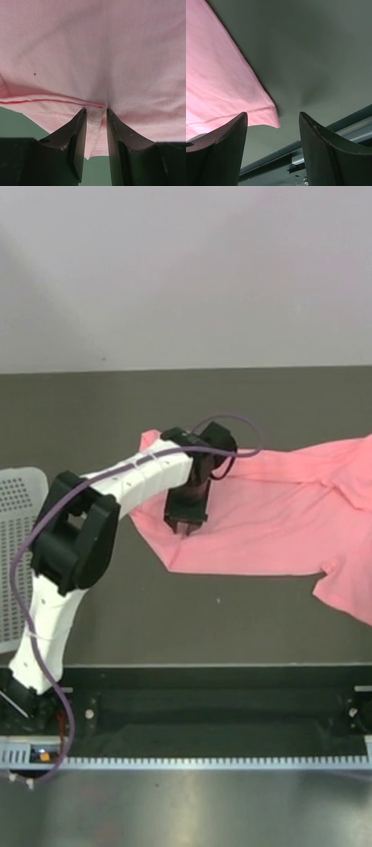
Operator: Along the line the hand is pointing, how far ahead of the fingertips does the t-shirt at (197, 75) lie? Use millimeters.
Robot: 24
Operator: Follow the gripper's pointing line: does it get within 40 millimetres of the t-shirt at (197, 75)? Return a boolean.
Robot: false
